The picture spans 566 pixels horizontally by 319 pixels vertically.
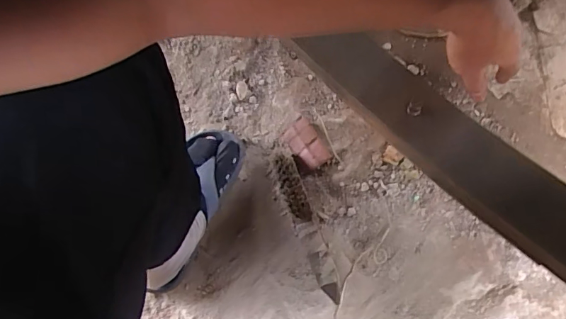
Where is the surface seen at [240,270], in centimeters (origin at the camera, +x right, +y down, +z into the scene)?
(-6.2, 16.4, 66.8)

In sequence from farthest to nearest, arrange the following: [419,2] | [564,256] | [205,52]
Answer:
[205,52], [564,256], [419,2]

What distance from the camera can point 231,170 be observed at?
2.199ft

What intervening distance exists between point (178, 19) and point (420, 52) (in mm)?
561

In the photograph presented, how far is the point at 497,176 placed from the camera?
0.410m

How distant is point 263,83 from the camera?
2.416 ft

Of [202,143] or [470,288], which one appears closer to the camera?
[470,288]

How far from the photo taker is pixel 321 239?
635 mm

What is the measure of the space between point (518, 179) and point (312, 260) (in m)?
0.312

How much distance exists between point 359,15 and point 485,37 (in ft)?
0.364

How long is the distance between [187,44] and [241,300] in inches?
16.74

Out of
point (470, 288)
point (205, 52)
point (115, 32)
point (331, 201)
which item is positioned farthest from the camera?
point (205, 52)

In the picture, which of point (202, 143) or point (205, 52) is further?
point (205, 52)

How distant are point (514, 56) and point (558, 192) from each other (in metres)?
0.129

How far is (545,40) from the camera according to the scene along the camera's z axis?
0.710 meters

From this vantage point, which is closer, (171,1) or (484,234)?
(171,1)

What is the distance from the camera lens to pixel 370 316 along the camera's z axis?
2.043 feet

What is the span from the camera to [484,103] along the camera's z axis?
698 millimetres

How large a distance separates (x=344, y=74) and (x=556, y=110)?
0.421 m

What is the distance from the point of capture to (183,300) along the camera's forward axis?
26.39 inches

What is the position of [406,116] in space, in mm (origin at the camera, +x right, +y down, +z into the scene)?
(124, -43, 444)

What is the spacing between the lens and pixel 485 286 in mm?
589

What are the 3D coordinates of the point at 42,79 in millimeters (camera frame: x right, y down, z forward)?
(-116, -38, 230)
